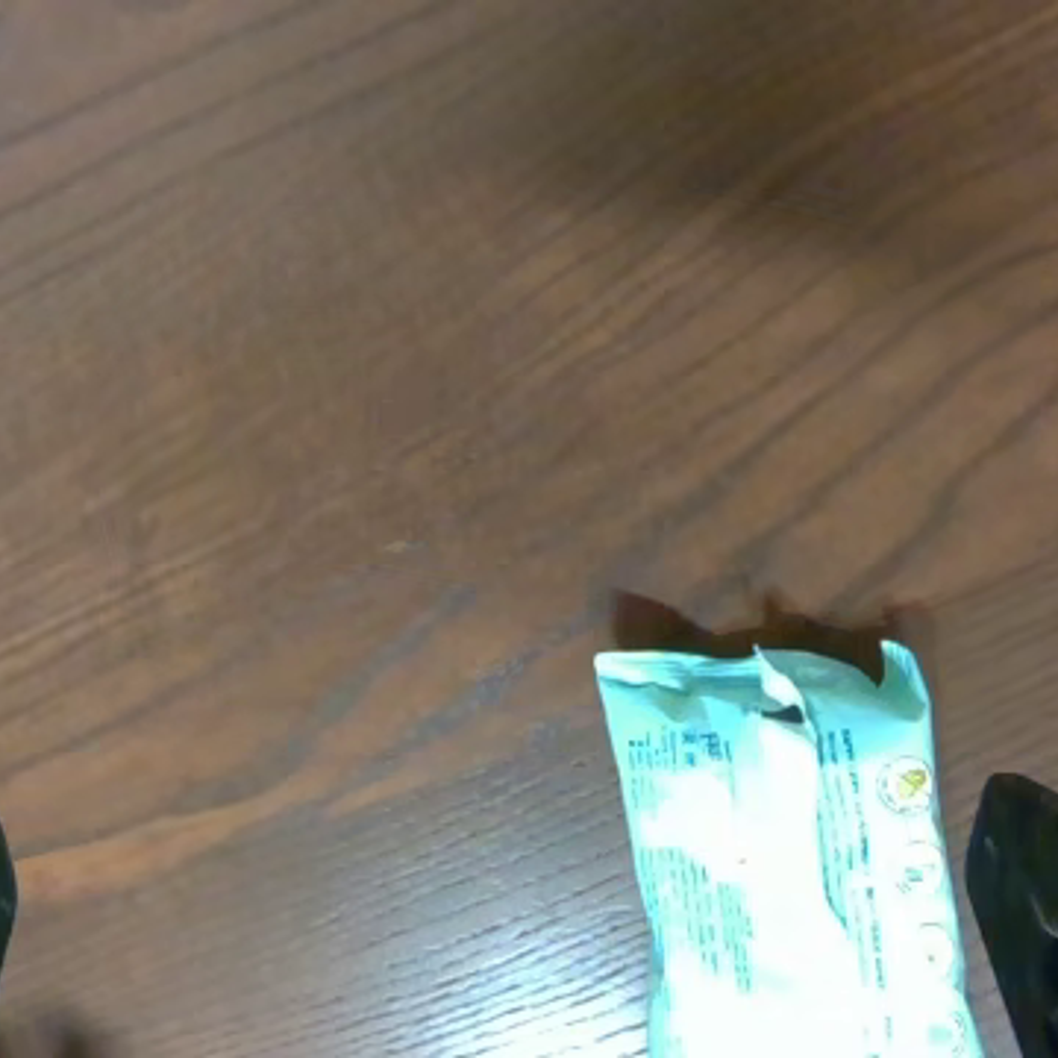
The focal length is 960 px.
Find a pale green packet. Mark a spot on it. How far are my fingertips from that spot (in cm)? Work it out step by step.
Where the fingertips would meet: pixel (465, 875), depth ~ 9.5 cm
Pale green packet: pixel (774, 753), depth ~ 21.8 cm
Forward = object depth - fingertip depth = 21.8 - 9.5 = 12.3 cm
Right of the fingertips ~ 7.0 cm
Down from the fingertips ~ 1.8 cm
Distance = sqrt(forward**2 + right**2 + down**2) = sqrt(12.3**2 + 7.0**2 + 1.8**2) = 14.3 cm
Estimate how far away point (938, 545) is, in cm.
23.4
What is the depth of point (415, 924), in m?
0.267
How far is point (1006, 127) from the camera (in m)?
0.233
